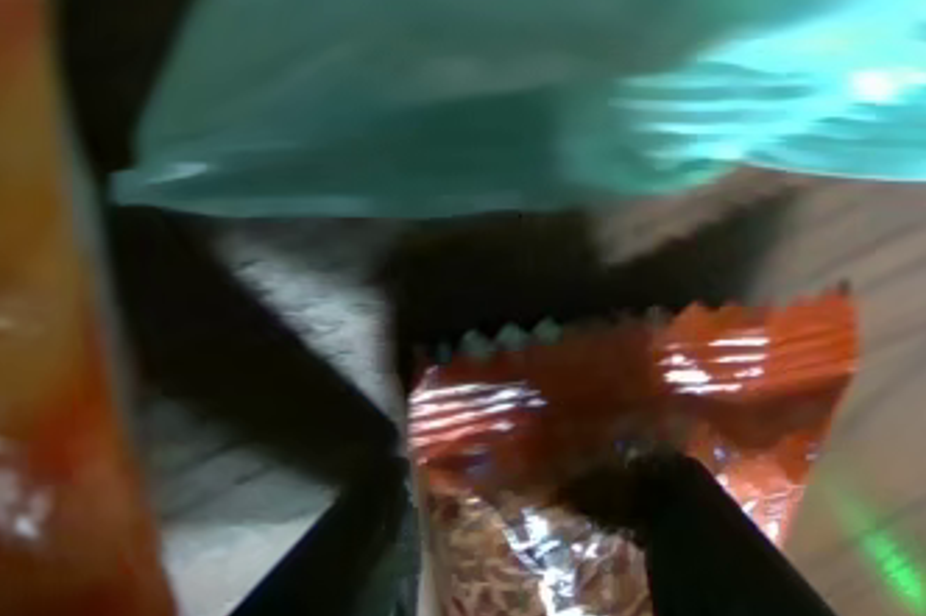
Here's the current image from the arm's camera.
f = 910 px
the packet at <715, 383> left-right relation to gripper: Right.
